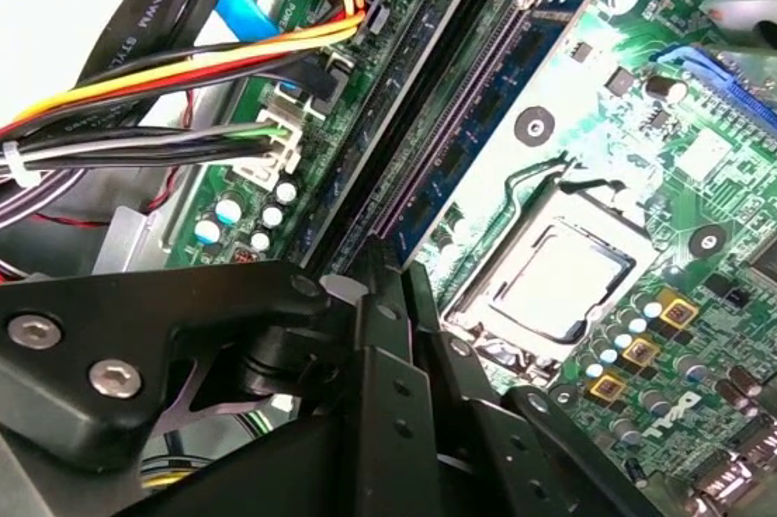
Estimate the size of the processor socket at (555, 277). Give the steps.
Physical size: about 5.5 cm
Endpoints: (508, 342), (608, 208)
Apparent size = sqrt((608 - 508)^2 + (342 - 208)^2) = 167 px
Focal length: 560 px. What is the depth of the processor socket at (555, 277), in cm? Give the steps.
Depth = focal length * physical size / apparent size = 560 * 5.5 / 167 = 18.4 cm
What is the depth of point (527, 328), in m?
0.195
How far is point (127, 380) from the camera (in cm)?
7.3
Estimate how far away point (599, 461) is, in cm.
10.6
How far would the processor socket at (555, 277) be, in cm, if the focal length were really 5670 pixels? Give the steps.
Depth = focal length * physical size / apparent size = 5670 * 5.5 / 167 = 186.7 cm
